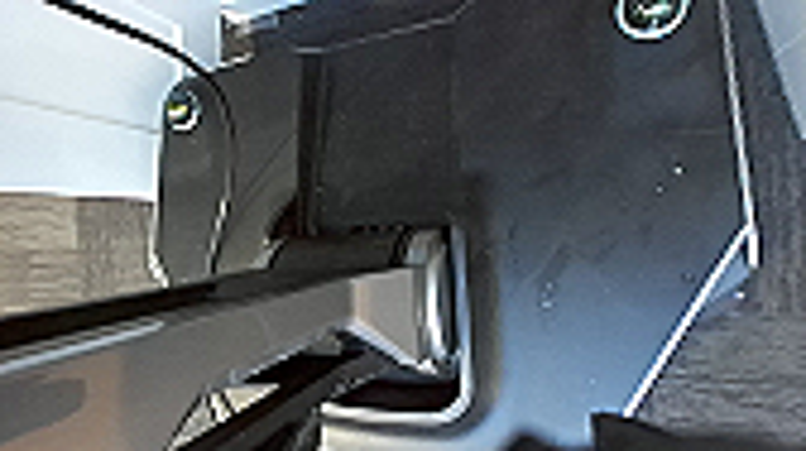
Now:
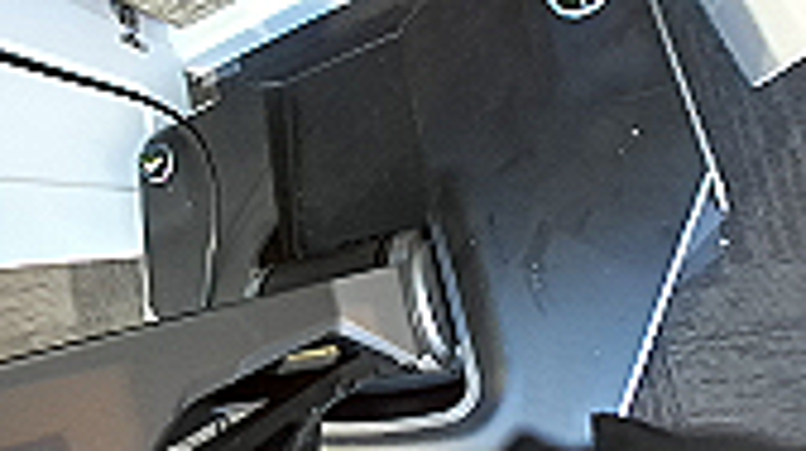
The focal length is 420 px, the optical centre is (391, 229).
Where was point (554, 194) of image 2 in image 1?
[582, 218]
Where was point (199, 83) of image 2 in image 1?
[232, 32]
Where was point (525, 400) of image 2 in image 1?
[513, 411]
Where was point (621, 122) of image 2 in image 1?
[665, 157]
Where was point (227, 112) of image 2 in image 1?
[259, 71]
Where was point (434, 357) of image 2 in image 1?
[433, 362]
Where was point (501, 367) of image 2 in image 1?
[495, 379]
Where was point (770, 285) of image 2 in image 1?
[772, 339]
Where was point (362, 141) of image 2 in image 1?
[394, 126]
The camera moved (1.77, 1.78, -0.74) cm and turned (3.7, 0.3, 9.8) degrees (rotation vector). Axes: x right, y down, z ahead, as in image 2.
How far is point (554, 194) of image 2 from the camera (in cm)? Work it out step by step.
In image 1: (582, 218)
Lens distortion: small
Corrected for the turn = (582, 218) rotated by (-3.7, -0.3, -9.8) degrees = (577, 213)
Disparity in x = 577 - 554 = 23 px
Pixels from centre = 577 - 391 = 186 px
Depth = (focal length * move right - pixels from centre * move ahead) / disparity = (420 * 1.77 - 186 * (-0.74)) / 23 = (743.4 - (-137.64)) / 23 = 881.04 / 23 = 38.3 cm
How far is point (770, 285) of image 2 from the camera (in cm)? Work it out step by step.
In image 1: (772, 339)
Lens distortion: small
Corrected for the turn = (772, 339) rotated by (-3.7, -0.3, -9.8) degrees = (789, 300)
Disparity in x = 789 - 770 = 19 px
Pixels from centre = 789 - 391 = 398 px
Depth = (focal length * move right - pixels from centre * move ahead) / disparity = (420 * 1.77 - 398 * (-0.74)) / 19 = (743.4 - (-294.52)) / 19 = 1037.92 / 19 = 54.6 cm
